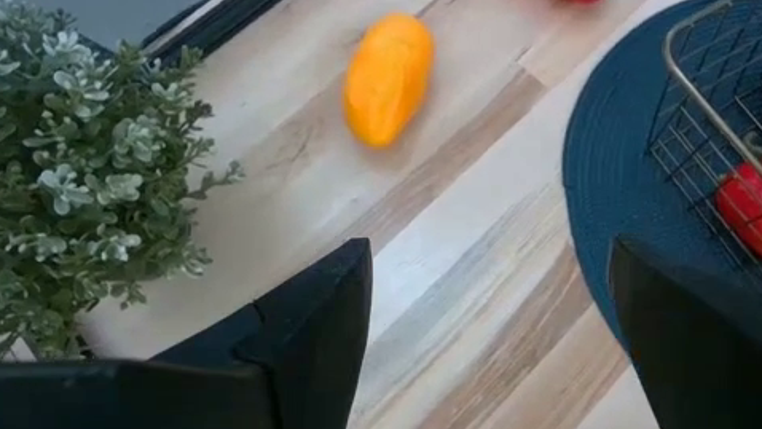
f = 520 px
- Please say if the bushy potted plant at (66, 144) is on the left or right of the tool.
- left
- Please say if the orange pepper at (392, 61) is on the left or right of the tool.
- left
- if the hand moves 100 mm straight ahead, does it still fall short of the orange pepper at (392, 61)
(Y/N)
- Y
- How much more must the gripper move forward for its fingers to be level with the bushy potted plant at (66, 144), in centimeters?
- 11.6 cm
